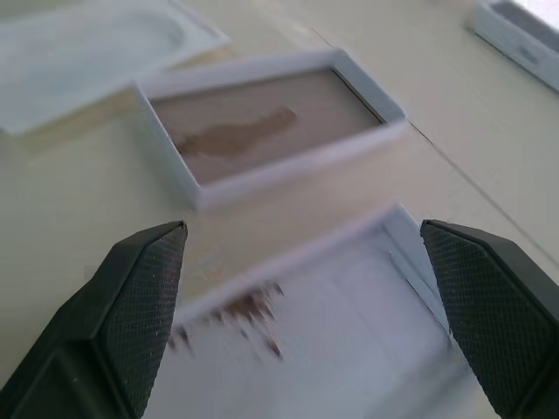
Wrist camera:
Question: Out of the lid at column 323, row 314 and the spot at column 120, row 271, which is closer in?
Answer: the spot at column 120, row 271

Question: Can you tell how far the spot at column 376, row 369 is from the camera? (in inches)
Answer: approx. 7.3 inches

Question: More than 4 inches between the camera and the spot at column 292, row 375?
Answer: yes

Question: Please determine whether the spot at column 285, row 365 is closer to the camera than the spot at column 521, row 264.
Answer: no

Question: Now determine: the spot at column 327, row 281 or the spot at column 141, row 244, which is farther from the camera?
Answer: the spot at column 327, row 281

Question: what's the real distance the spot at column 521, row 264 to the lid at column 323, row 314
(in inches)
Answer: approx. 5.5 inches

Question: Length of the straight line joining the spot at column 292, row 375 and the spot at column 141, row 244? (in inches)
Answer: approx. 5.1 inches

